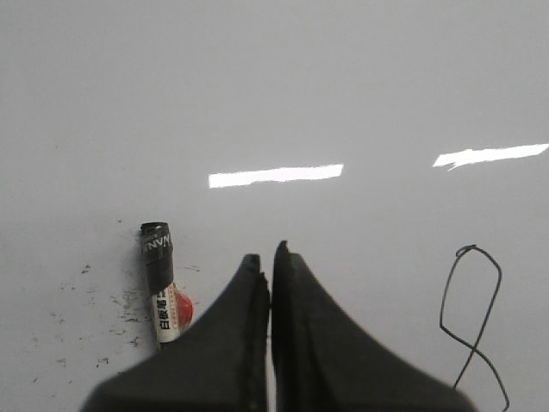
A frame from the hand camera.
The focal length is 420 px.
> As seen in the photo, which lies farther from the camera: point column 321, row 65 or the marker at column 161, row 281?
point column 321, row 65
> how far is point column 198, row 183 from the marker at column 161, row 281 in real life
roughly 79 mm
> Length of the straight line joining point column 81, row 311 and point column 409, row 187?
Roughly 278 mm.
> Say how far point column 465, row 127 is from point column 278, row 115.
approx 170 mm
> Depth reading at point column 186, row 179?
Point column 186, row 179 sits about 327 mm away.
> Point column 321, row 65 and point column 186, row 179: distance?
Around 145 mm.
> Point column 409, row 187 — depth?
That's 365 mm.
